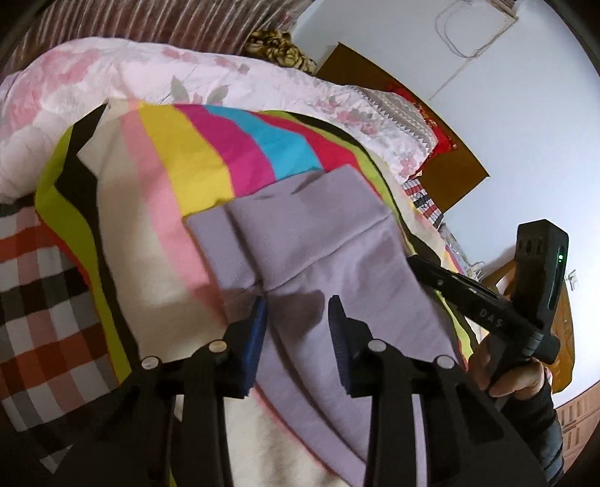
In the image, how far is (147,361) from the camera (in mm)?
64

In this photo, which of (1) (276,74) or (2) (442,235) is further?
(2) (442,235)

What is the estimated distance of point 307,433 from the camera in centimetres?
9.7

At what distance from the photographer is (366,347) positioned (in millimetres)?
79

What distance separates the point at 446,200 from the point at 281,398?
1.636 m

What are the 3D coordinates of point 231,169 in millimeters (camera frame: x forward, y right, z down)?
(159, -49, -57)

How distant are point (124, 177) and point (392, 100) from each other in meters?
1.374

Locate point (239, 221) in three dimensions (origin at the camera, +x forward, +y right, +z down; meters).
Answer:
(0.141, -0.037, -0.016)

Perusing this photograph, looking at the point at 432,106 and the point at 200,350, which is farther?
the point at 432,106

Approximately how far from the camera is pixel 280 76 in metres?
0.743

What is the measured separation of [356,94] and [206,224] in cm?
130.1

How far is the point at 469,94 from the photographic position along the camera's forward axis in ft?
3.161

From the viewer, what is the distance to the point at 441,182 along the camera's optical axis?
130.4cm

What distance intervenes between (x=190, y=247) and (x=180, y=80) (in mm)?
376

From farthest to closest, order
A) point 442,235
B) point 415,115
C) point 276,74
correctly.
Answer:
point 442,235
point 415,115
point 276,74

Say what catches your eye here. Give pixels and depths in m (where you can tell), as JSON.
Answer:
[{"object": "floral quilt", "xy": [113, 74]}, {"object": "striped blanket", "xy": [210, 149], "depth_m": 0.159}]

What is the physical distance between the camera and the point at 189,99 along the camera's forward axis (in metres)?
0.322

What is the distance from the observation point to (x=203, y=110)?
196mm
